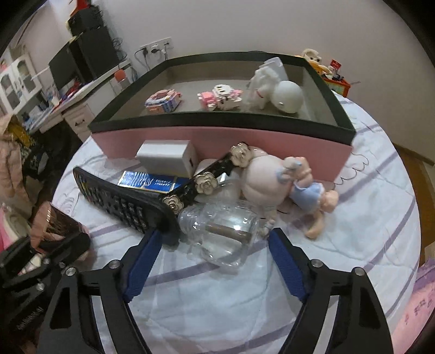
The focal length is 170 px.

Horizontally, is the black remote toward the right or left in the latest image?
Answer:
left
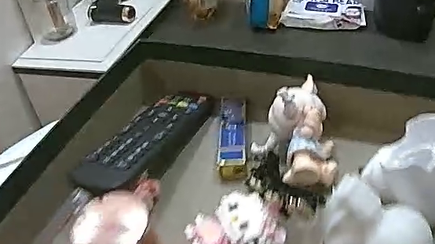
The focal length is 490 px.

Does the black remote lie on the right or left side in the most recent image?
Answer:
left
